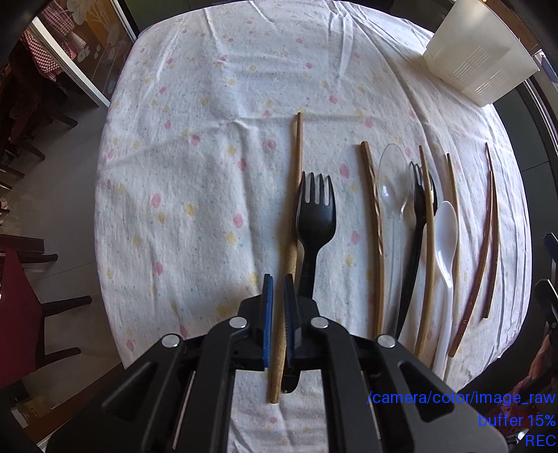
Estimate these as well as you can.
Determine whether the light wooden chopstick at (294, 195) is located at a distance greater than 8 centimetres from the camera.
yes
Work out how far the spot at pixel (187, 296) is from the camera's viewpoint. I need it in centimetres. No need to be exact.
13
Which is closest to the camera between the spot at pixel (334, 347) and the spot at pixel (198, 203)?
spot at pixel (334, 347)
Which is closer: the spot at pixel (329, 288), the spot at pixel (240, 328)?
spot at pixel (240, 328)
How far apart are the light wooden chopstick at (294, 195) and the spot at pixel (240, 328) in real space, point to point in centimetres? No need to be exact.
10
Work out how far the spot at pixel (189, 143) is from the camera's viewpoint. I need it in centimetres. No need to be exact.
15
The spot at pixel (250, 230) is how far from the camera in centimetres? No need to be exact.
14
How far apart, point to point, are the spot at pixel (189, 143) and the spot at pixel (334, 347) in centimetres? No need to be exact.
16
